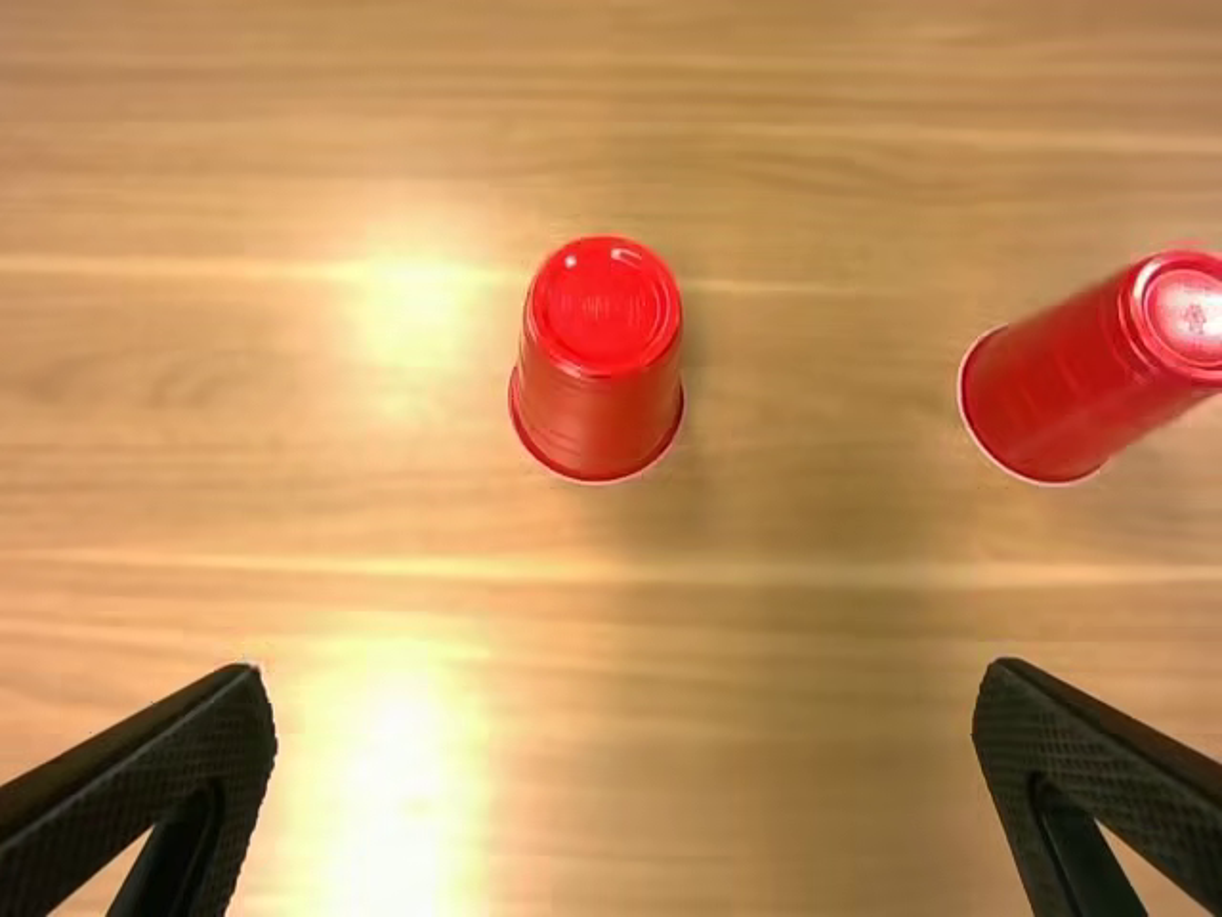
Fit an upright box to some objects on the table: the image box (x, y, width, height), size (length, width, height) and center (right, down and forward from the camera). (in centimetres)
red plastic cup: [510, 237, 174, 246], [7.8, 7.5, 11.2], [-0.9, -3.5, 34.8] cm

